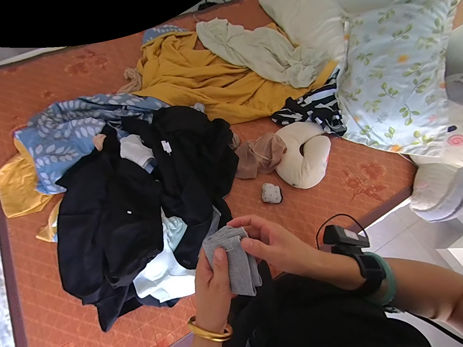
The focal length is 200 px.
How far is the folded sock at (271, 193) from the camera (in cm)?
81.3
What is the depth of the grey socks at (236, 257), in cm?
27.4
